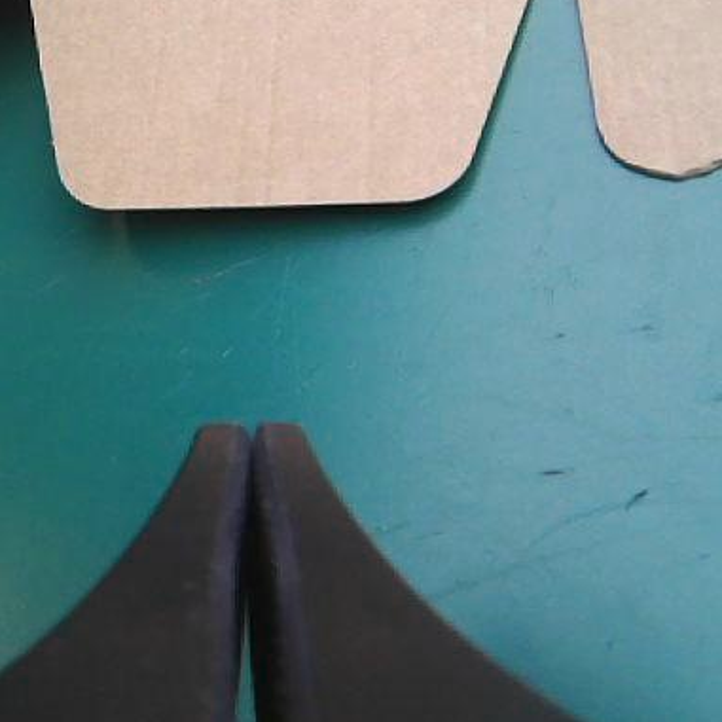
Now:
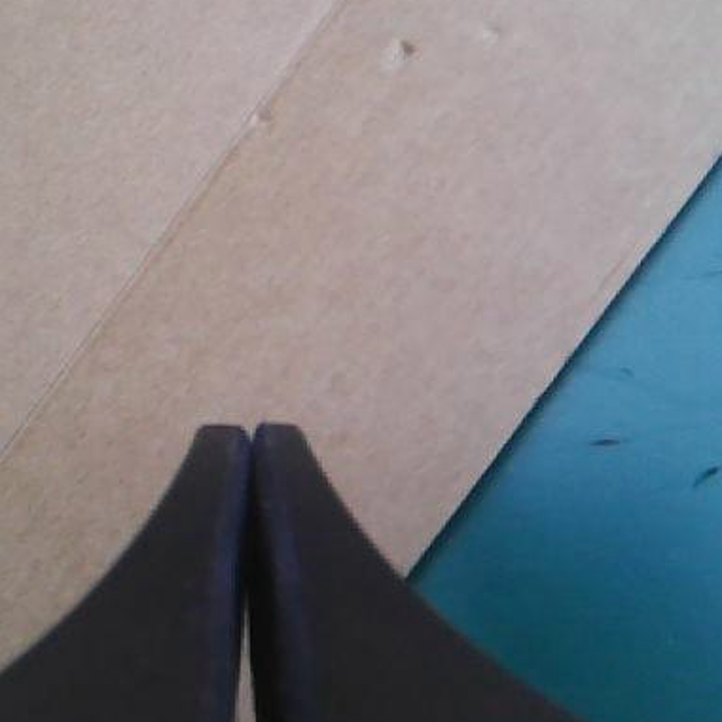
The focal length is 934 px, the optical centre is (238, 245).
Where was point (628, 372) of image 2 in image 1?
[569, 412]
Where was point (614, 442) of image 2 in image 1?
[561, 472]
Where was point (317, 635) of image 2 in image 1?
on the gripper
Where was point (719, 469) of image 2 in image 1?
[649, 491]
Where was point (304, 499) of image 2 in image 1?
on the gripper
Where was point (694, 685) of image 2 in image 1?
[637, 680]
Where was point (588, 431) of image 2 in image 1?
[538, 463]
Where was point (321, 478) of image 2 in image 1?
on the gripper
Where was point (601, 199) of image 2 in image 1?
[542, 271]
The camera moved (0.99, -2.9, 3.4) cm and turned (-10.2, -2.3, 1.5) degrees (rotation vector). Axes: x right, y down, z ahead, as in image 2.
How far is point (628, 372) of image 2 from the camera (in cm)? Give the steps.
Match in image 1: (569, 412)
Lens distortion: small
Without the rotation = (569, 412) rotated by (10.2, 2.3, -1.5) degrees = (609, 236)
Parallax in y = 236 − 372 = -136 px
Pixels from centre = 236 − 245 = -9 px
Depth = (focal length × move down − pixels from centre × move ahead) / parallax = (934 × (-2.9) − (-9) × 3.4) / (-136) = (-2708.6 − (-30.6)) / (-136) = -2678 / (-136) = 19.7 cm
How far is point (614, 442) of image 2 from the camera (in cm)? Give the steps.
Match in image 1: (561, 472)
Lens distortion: small
Without the rotation = (561, 472) rotated by (10.2, 2.3, -1.5) degrees = (598, 295)
Parallax in y = 295 − 442 = -147 px
Pixels from centre = 295 − 245 = 50 px
Depth = (focal length × move down − pixels from centre × move ahead) / parallax = (934 × (-2.9) − 50 × 3.4) / (-147) = (-2708.6 − 170) / (-147) = -2878.6 / (-147) = 19.6 cm
